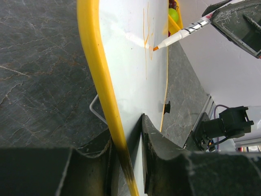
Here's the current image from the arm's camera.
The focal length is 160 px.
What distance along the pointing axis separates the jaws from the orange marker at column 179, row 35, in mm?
91
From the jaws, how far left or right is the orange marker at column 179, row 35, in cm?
right 5.6
